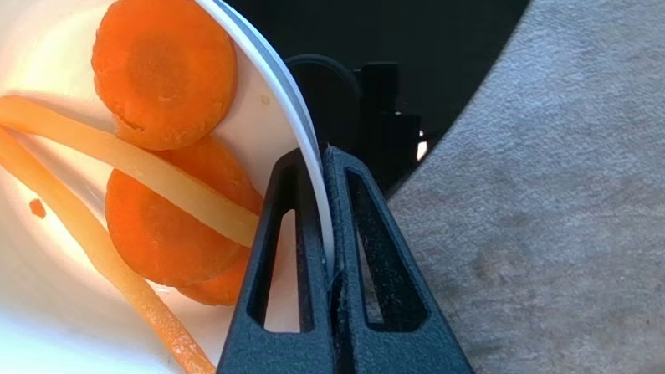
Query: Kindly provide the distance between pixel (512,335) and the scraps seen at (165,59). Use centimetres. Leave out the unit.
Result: 78.8
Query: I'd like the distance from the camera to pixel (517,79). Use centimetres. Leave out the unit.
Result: 73.6
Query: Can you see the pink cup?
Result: no
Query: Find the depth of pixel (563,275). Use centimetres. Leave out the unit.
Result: 78.9
